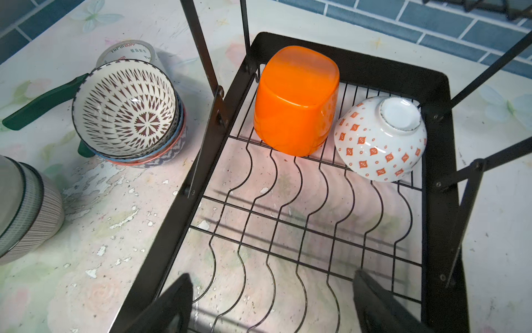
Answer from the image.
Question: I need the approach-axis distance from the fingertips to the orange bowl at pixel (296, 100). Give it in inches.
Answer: approximately 6.0 inches

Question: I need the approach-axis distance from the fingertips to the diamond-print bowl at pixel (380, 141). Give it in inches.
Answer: approximately 6.0 inches

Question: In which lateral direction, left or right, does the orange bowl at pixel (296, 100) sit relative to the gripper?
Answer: right

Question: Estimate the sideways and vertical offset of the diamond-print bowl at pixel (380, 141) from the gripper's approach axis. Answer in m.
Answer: right by 0.132 meters / up by 0.021 meters

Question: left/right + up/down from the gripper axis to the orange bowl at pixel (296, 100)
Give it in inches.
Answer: right by 1.2 inches / up by 2.5 inches

